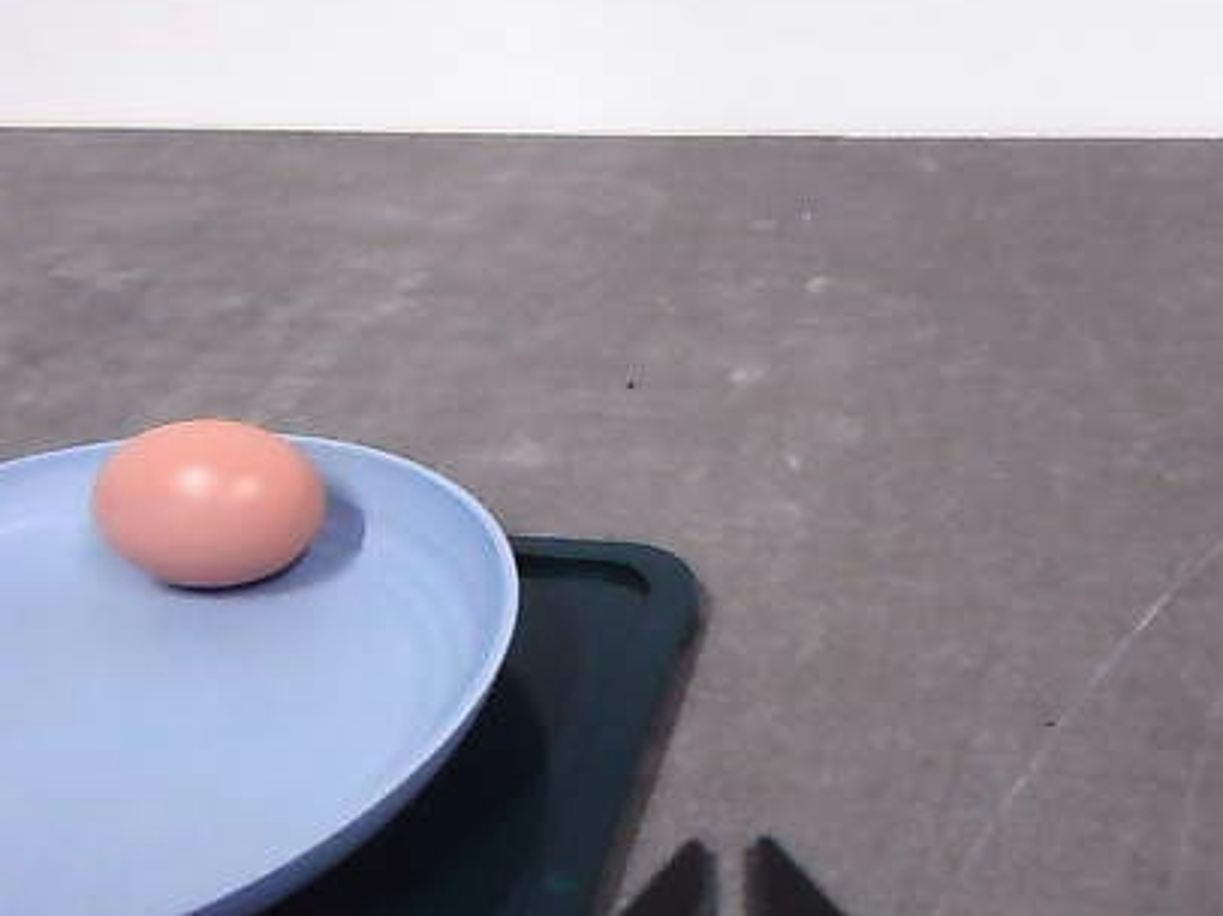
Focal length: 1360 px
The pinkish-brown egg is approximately 6cm in width.
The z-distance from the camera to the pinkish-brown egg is 34cm.
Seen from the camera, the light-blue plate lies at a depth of 31cm.
